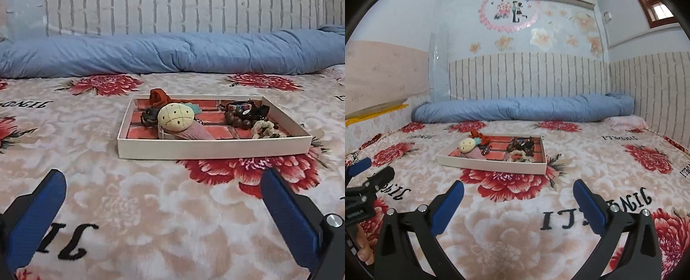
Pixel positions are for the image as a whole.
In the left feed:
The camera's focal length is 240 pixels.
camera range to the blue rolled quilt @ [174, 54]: 89.3 cm
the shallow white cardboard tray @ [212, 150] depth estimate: 36.1 cm
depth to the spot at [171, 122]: 37.2 cm
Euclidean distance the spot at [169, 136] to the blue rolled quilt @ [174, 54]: 60.1 cm
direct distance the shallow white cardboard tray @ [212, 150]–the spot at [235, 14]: 119.1 cm
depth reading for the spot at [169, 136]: 39.0 cm
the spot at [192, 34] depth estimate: 100.7 cm
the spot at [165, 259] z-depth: 21.0 cm
